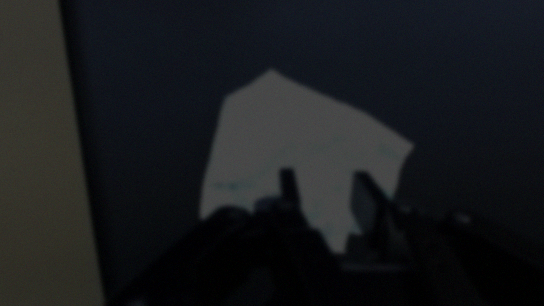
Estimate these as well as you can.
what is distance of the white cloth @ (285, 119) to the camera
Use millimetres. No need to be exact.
391 millimetres

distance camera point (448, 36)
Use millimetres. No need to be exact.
419 millimetres

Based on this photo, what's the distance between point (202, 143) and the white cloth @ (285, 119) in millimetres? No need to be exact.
99 millimetres

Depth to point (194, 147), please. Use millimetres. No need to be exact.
386 millimetres

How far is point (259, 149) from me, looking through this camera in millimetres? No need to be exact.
387 millimetres

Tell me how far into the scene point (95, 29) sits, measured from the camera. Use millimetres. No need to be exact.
355 millimetres

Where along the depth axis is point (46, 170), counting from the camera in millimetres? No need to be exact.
359 millimetres

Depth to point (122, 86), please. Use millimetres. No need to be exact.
366 millimetres

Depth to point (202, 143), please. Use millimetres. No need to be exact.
388 millimetres

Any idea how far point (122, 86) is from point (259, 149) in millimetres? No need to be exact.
164 millimetres

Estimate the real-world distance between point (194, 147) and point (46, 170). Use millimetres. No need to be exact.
157 millimetres

